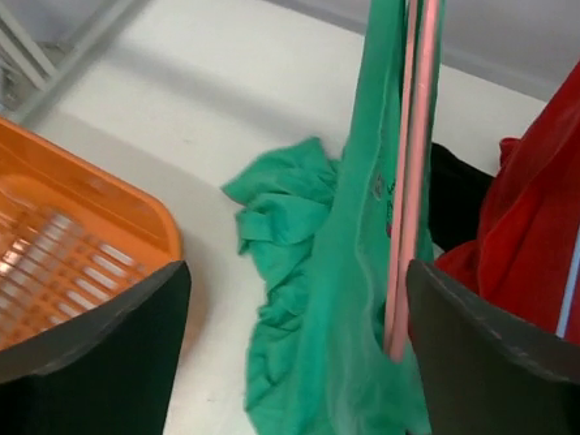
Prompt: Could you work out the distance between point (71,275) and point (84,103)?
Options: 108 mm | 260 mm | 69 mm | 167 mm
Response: 260 mm

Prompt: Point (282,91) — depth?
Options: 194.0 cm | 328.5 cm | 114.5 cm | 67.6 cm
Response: 67.6 cm

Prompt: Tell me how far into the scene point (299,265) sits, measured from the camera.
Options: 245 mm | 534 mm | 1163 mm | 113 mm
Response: 534 mm

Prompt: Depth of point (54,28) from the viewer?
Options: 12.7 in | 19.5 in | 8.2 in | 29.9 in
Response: 29.9 in

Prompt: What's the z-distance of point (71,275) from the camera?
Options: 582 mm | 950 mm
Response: 582 mm

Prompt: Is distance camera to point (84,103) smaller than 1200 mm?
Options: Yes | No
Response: Yes

